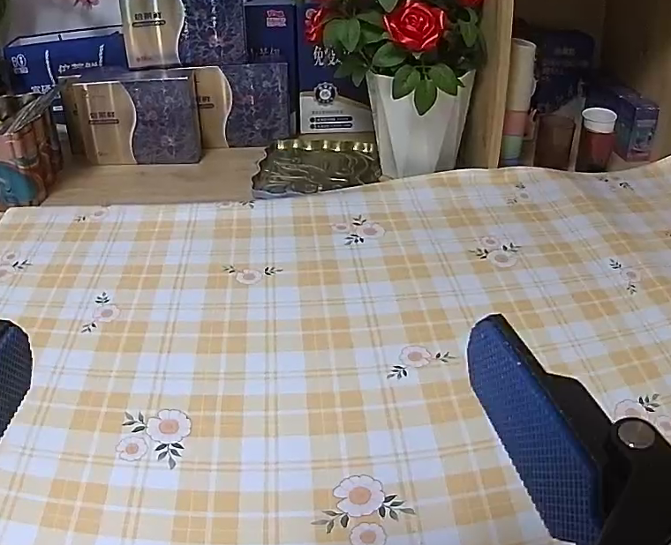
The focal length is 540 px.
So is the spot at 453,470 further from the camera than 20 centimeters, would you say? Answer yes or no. Yes
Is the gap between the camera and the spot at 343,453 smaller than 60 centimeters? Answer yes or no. Yes
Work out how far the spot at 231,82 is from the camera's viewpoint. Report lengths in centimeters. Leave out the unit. 90
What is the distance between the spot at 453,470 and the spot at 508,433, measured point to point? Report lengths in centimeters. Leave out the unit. 35
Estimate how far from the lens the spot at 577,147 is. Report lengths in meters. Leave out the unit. 0.90
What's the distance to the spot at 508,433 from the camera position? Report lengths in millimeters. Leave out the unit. 105
